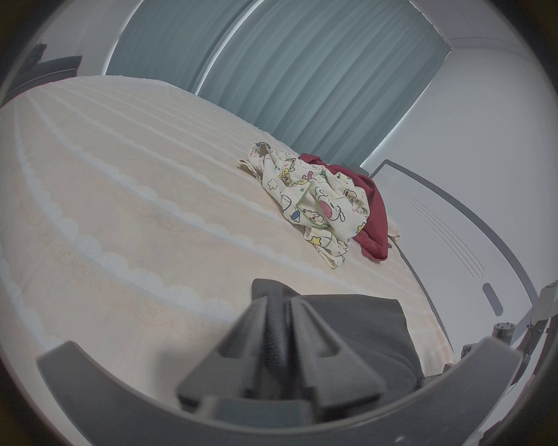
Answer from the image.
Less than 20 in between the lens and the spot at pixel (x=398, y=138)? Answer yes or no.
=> no
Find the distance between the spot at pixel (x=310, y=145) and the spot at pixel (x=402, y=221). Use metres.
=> 1.067 m
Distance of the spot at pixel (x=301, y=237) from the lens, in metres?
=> 0.236 m
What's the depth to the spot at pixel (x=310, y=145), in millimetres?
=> 1362 mm
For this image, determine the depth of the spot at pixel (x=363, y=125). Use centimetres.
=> 121.5 cm
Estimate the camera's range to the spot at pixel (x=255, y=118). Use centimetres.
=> 120.5 cm
